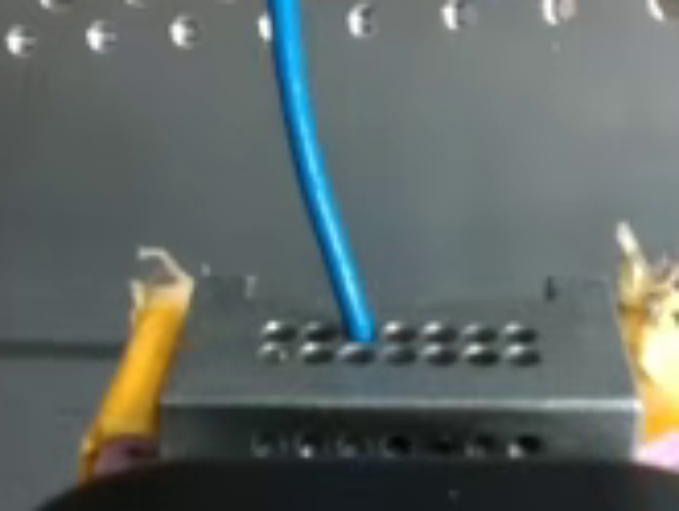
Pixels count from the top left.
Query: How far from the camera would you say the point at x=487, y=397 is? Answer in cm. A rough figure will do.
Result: Around 11 centimeters
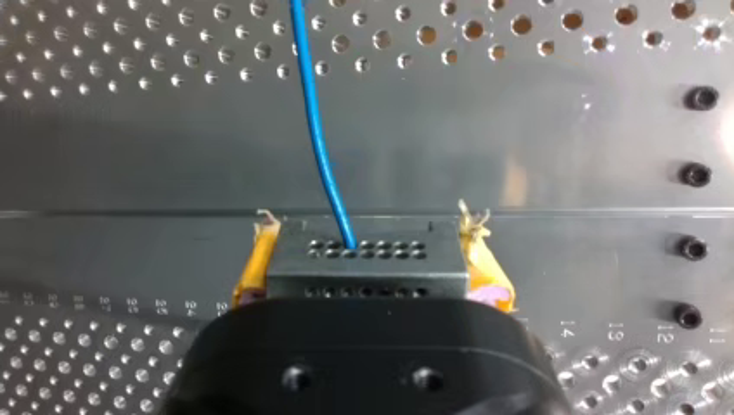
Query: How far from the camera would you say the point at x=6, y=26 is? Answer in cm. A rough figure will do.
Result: Around 30 centimeters
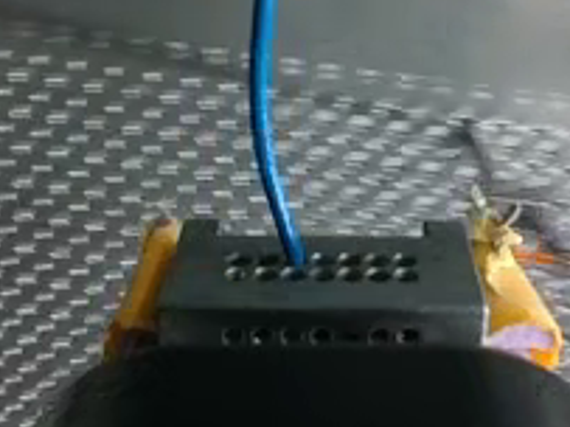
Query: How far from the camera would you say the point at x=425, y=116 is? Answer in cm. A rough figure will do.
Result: Around 44 centimeters
